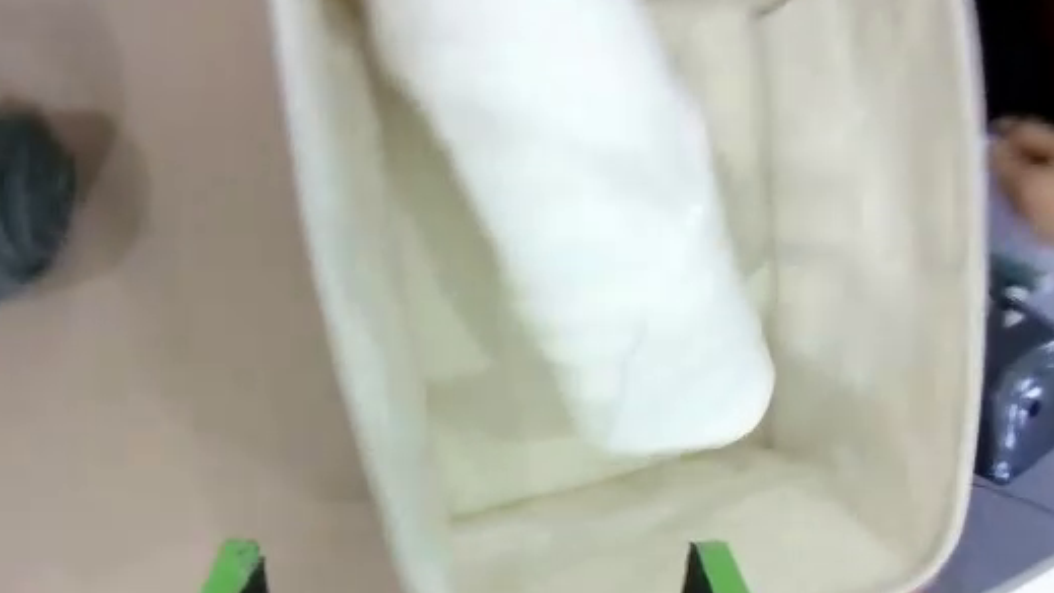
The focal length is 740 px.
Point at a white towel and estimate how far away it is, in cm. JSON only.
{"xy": [579, 185], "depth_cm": 22.2}
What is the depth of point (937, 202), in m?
0.237
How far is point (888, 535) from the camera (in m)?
0.283
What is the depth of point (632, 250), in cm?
23.4
